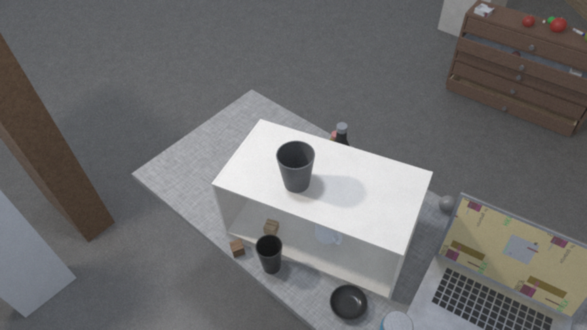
> Guess how far the laptop at (500, 274) is from the lens. Tell me briefly.
Looks like 111.2 cm.
> Could you figure out which of the point at (335, 325) and the point at (206, 253) is farther away? Tell me briefly.
Farther: the point at (206, 253)
> What is the depth value of the cup at (268, 249)? Tell me briefly.
118.3 cm, roughly.
> How distant is the cup at (268, 249) from the laptop at (500, 274)? Tell me briefly.
Close to 59.6 cm.
> How far apart are the ball at (447, 203) and the point at (163, 140) in real space, point to point? Tell me briefly.
Roughly 188.1 cm.
> What's the z-distance of the ball at (447, 203) from the camera? Tell me briefly.
126.2 cm from the camera.
> Determine whether the cube at (237, 248) is positioned at a distance of less than 70 cm from the camera.
no
> Estimate the distance that separates the point at (206, 253) and the cube at (237, 248). Tell me briefly.
Roughly 99.4 cm in a straight line.
